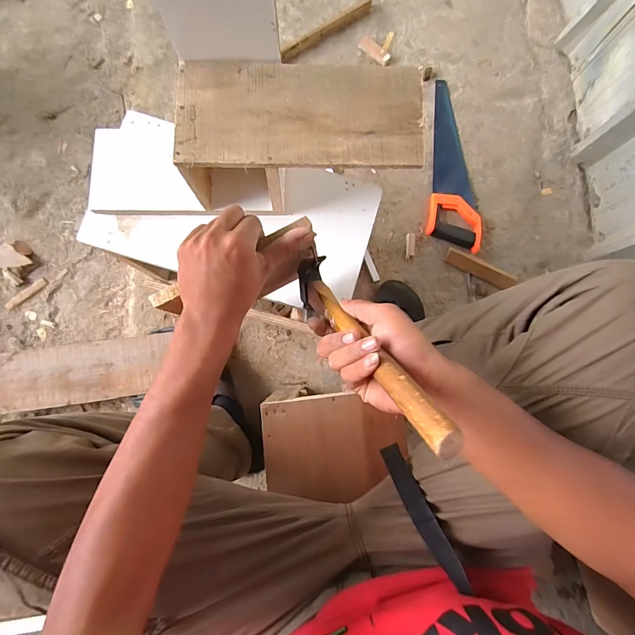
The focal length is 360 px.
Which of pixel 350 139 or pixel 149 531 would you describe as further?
pixel 350 139

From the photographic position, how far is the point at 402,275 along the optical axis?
80.3 centimetres

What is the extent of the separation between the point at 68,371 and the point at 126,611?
601 millimetres

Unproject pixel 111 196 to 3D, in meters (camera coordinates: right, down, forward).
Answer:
(-0.314, -0.185, 0.543)

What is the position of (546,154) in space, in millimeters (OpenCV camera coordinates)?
(546, -387, 846)

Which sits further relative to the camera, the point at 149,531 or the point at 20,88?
the point at 20,88

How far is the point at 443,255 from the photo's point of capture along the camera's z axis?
810mm

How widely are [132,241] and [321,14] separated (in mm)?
781

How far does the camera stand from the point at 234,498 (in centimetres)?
40.2

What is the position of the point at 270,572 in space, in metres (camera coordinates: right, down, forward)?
(-0.048, 0.263, 0.366)

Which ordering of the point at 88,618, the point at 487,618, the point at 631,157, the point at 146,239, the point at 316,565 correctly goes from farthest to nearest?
the point at 631,157, the point at 146,239, the point at 316,565, the point at 487,618, the point at 88,618

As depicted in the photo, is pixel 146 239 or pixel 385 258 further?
pixel 385 258

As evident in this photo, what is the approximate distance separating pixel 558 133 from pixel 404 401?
0.936 m

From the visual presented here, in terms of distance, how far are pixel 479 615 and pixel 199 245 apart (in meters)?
0.371

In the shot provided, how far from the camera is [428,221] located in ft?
2.696

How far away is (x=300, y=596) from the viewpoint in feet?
1.226

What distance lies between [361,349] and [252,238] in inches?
5.46

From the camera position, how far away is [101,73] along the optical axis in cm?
86.1

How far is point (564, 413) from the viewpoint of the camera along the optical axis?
0.347m

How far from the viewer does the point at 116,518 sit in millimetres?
267

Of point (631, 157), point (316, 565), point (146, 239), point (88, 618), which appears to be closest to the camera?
point (88, 618)

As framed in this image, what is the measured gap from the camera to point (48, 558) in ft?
0.989

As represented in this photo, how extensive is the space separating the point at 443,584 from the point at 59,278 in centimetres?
90.6
